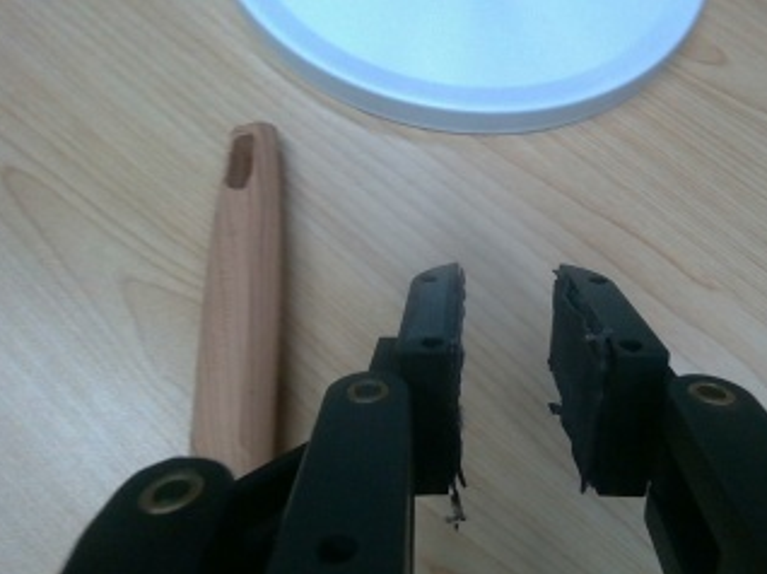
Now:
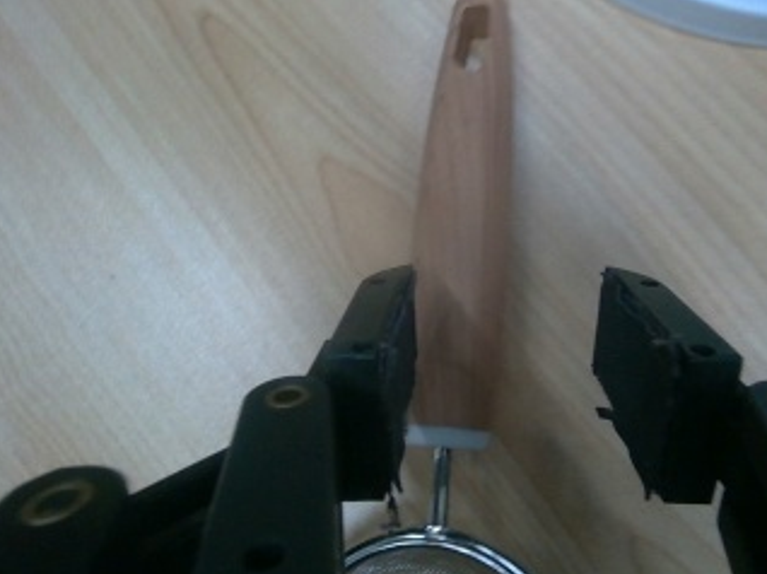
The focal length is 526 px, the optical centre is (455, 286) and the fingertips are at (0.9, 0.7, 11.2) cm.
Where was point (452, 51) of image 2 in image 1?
[225, 175]
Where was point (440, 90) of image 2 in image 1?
[222, 207]
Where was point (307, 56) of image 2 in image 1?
[107, 193]
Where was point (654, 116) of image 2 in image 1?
[415, 201]
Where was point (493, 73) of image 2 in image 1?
[258, 187]
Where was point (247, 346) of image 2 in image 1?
[51, 465]
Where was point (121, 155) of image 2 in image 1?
out of view
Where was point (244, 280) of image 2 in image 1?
[52, 397]
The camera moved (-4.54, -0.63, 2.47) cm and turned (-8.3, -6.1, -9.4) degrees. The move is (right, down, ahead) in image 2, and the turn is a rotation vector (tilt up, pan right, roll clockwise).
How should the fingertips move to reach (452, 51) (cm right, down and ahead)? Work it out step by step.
In image 1: (225, 175)
Lens distortion: small
With the camera's turn undone = (225, 175) rotated by (8.3, 6.1, 9.4) degrees = (307, 66)
Shift in x = 307 − 452 = -145 px
Pixels from centre = 307 − 455 = -148 px
Depth = (focal length × move right − pixels from centre × move ahead) ÷ shift = (526 × (-4.54) − (-148) × 2.47) ÷ (-145) = (-2388.04 − (-365.56)) ÷ (-145) = -2022.48 ÷ (-145) = 13.9 cm
Right of the camera = (x − centre x) × depth ÷ focal length = (452 − 455) × 13.9 ÷ 526 = -0.1 cm
Down from the camera = (y − centre y) × depth ÷ focal length = (51 − 286) × 13.9 ÷ 526 = -6.2 cm
Offset = (right, down, depth) − fingertips = (-0.1, -6.2, 13.9) − (0.9, 0.7, 11.2) = (-1.0, -6.9, 2.7) cm
Between the fingers? no
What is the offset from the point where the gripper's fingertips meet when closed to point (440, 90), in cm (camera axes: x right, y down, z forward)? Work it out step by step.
In image 1: (222, 207)
Lens distortion: small
With the camera's turn undone = (222, 207) rotated by (8.3, 6.1, 9.4) degrees = (301, 99)
Shift in x = 301 − 440 = -139 px
Pixels from centre = 301 − 455 = -154 px
Depth = (focal length × move right − pixels from centre × move ahead) ÷ shift = (526 × (-4.54) − (-154) × 2.47) ÷ (-139) = (-2388.04 − (-380.38)) ÷ (-139) = -2007.66 ÷ (-139) = 14.4 cm
Right of the camera = (x − centre x) × depth ÷ focal length = (440 − 455) × 14.4 ÷ 526 = -0.4 cm
Down from the camera = (y − centre y) × depth ÷ focal length = (90 − 286) × 14.4 ÷ 526 = -5.4 cm
Offset = (right, down, depth) − fingertips = (-0.4, -5.4, 14.4) − (0.9, 0.7, 11.2) = (-1.3, -6.1, 3.2) cm
Between the fingers? no
